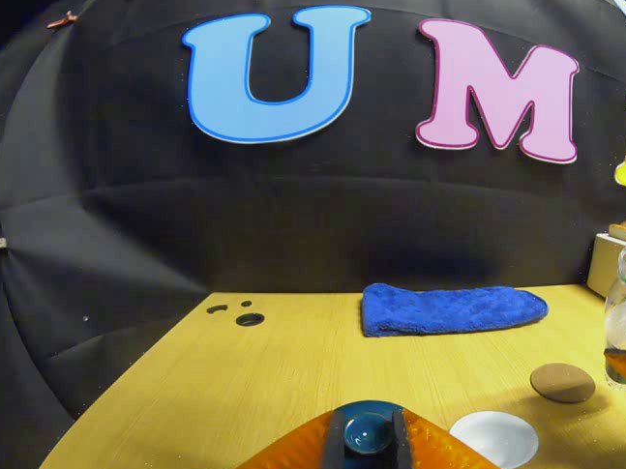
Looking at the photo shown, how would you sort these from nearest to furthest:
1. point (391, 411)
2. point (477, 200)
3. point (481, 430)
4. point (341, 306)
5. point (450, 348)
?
point (391, 411), point (481, 430), point (450, 348), point (477, 200), point (341, 306)

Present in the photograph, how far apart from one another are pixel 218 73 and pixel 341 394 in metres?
0.582

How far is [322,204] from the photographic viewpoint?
21.66 inches

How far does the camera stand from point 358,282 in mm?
605

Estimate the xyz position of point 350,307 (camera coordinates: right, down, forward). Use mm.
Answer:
(71, 161, 573)

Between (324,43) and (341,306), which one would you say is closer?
(324,43)

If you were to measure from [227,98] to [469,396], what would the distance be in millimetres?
610

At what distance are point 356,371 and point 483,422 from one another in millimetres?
196

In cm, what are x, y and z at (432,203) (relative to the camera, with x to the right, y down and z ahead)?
(21.7, -6.9, 53.2)

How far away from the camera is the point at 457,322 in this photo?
0.447m

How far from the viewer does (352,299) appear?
61.2 centimetres

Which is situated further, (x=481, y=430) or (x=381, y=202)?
(x=381, y=202)

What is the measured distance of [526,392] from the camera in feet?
0.831

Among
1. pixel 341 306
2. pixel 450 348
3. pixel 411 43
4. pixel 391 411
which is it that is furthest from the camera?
pixel 341 306

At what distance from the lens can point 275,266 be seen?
609 mm

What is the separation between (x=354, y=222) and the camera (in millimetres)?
558

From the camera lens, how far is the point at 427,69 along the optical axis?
444mm

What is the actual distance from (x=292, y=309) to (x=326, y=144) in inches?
13.94

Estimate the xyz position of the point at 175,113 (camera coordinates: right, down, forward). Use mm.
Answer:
(-257, -255, 484)

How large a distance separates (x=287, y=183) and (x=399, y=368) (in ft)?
1.269

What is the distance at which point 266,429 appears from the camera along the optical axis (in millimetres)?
254

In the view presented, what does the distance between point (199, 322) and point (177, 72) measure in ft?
1.758

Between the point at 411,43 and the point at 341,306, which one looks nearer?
the point at 411,43
